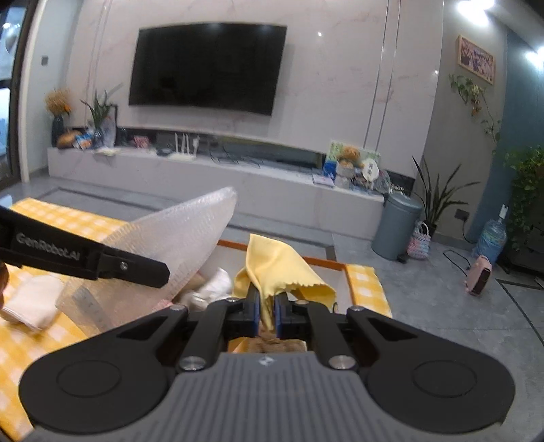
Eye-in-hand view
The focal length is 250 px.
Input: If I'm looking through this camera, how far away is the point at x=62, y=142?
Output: 175 cm
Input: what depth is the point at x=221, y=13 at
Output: 140 cm
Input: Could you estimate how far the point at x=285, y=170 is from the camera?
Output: 182 cm
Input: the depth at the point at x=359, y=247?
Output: 164 cm
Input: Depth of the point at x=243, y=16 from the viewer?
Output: 140 cm
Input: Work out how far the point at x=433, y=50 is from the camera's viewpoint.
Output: 127 cm
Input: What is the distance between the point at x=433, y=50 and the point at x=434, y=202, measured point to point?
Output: 121 cm
